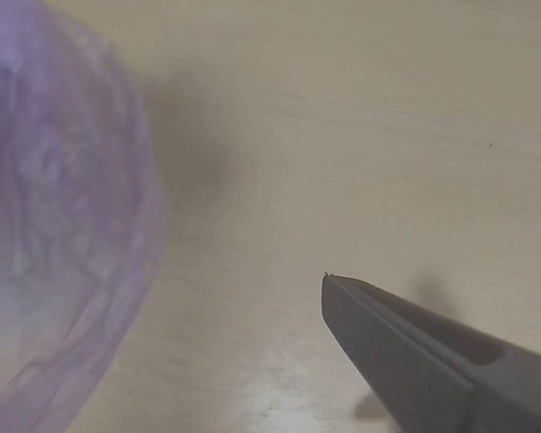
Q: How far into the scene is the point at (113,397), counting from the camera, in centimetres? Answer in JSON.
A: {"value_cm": 29.5}
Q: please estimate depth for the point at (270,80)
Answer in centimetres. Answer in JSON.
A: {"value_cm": 35.9}
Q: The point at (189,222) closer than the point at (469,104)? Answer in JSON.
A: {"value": true}
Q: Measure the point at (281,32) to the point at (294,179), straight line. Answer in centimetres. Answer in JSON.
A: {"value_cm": 16.8}
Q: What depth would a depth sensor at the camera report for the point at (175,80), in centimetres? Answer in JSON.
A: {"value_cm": 34.9}
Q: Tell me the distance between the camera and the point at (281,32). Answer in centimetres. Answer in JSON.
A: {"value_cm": 37.1}
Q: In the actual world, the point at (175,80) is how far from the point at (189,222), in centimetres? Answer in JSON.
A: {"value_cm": 15.2}
